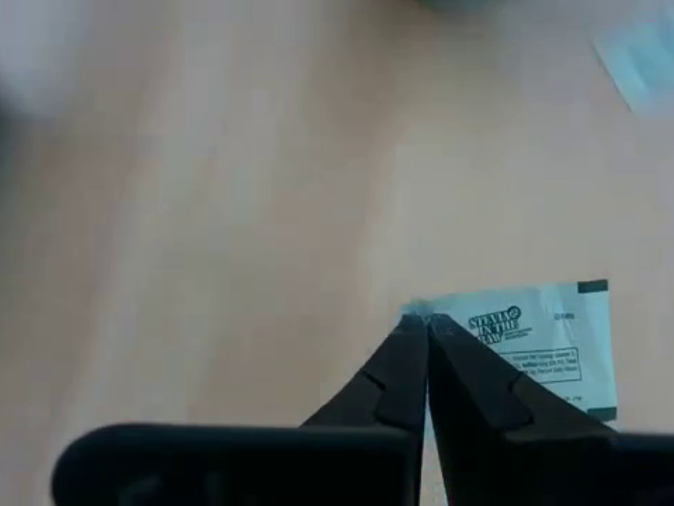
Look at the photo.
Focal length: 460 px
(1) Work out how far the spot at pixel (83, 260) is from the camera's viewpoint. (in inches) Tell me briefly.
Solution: The spot at pixel (83, 260) sits about 7.3 inches away.
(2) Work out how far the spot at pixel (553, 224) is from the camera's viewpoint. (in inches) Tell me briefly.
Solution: The spot at pixel (553, 224) sits about 7.6 inches away.
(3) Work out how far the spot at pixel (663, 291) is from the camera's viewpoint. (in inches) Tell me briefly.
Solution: The spot at pixel (663, 291) sits about 7.5 inches away.
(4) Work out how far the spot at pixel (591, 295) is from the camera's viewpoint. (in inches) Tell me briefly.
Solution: The spot at pixel (591, 295) sits about 7.4 inches away.
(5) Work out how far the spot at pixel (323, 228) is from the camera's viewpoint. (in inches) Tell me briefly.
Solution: The spot at pixel (323, 228) sits about 7.5 inches away.
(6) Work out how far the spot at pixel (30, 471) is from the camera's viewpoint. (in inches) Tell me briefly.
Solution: The spot at pixel (30, 471) sits about 6.8 inches away.
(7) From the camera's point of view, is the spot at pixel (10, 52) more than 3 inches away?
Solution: yes
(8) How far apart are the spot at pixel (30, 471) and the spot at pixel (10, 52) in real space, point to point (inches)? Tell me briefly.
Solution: They're about 6.6 inches apart.
